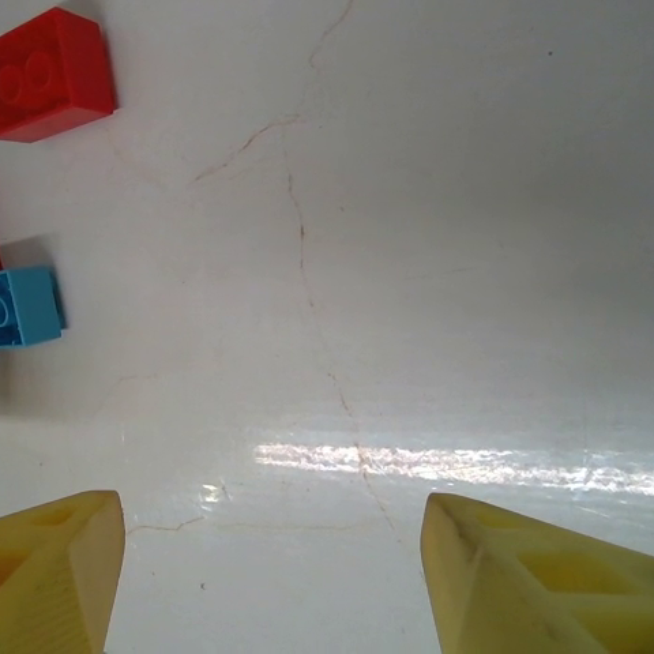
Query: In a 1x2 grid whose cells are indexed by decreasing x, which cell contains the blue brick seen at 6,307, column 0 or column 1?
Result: Column 1
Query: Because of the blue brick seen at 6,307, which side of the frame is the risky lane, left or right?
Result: Left
